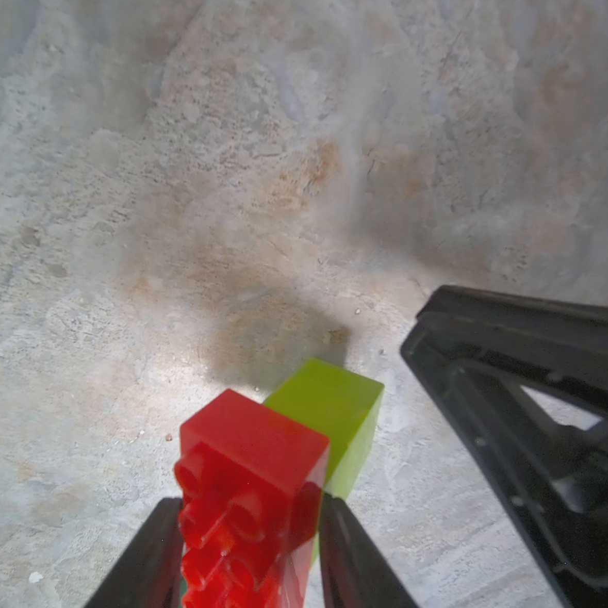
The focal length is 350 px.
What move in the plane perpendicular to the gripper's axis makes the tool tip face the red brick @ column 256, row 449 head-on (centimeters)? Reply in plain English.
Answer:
Slide 0.0 centimeters right and 2.6 centimeters up.
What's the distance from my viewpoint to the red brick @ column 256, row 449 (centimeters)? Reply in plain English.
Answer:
It's 8.0 centimeters away.
